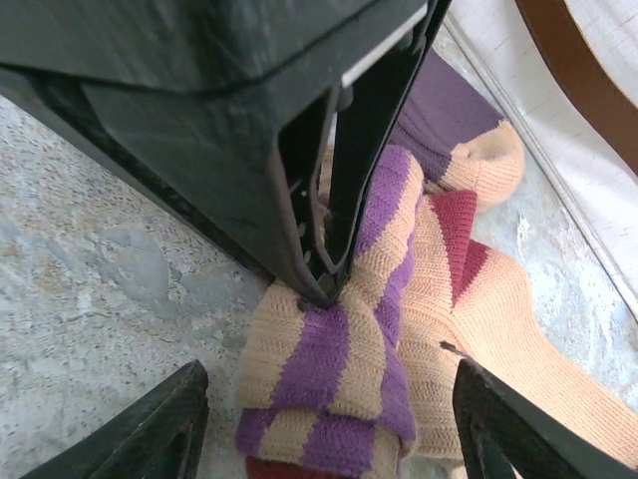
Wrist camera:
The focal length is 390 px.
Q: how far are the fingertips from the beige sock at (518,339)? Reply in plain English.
The beige sock at (518,339) is 94 mm away.

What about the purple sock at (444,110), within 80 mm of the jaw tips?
no

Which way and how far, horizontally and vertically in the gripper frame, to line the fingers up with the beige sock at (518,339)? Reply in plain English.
Shift 74 mm to the right and 29 mm down.

